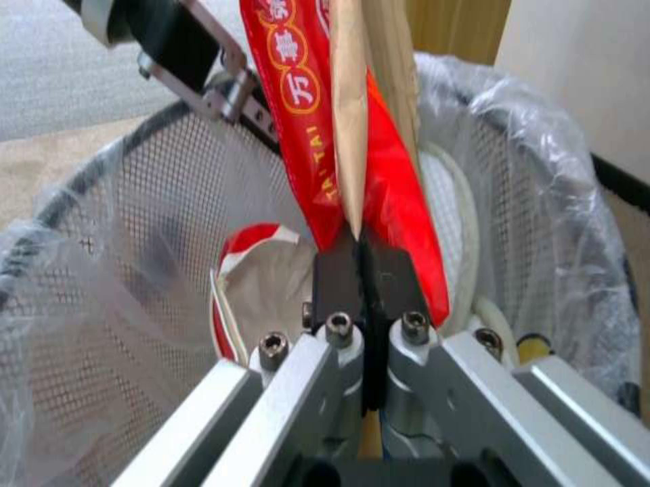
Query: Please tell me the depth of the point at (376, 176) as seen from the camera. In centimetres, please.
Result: 14.2 cm
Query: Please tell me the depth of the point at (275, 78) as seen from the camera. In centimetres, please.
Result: 14.1 cm
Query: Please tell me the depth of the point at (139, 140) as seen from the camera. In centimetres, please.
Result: 20.1 cm
